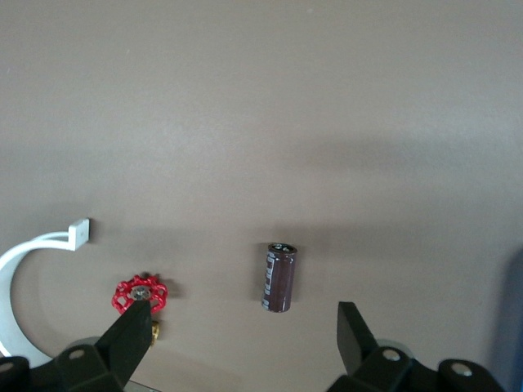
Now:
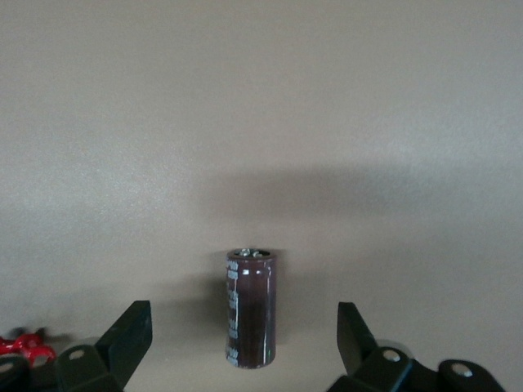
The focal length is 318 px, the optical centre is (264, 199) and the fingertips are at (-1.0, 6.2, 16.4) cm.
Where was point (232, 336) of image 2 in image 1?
[266, 293]
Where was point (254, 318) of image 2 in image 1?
[280, 285]
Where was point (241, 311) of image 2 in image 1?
[273, 281]
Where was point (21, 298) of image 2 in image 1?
[147, 255]
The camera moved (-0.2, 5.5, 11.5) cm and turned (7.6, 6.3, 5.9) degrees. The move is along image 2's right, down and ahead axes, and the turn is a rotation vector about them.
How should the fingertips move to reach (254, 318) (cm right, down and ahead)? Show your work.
Match in image 1: (280, 285)
Lens distortion: small, but the point shifts too little to triangulate reliably
Estimated depth ≈ 17.3 cm
Right of the camera = (x - centre x) × depth / focal length = (254 - 264) × 17.3 / 318 = -0.5 cm
Down from the camera = (y - centre y) × depth / focal length = (318 - 199) × 17.3 / 318 = 6.5 cm
From the fingertips = (right, down, depth) - fingertips = (-0.5, 6.5, 17.3) - (-1.0, 6.2, 16.4) = (0.5, 0.3, 0.9) cm
Between the fingers? maybe
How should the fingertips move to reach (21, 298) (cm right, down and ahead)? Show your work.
Match in image 1: (147, 255)
Lens distortion: small
Without the rotation = (147, 255) rotated by (-7.6, -6.3, -5.9) degrees = (110, 319)
Parallax in x = 110 - 21 = 89 px
Pixels from centre = 110 - 264 = -154 px
Depth = (focal length × move right - pixels from centre × move ahead) / parallax = (318 × (-0.2) - (-154) × 11.5) / 89 = (-63.6 - (-1771)) / 89 = 1707.4 / 89 = 19.2 cm
Right of the camera ≈ -14.8 cm
Down from the camera ≈ 6.1 cm
From the fingertips = (right, down, depth) - fingertips = (-14.8, 6.1, 19.2) - (-1.0, 6.2, 16.4) = (-13.8, -0.1, 2.8) cm
Between the fingers? no
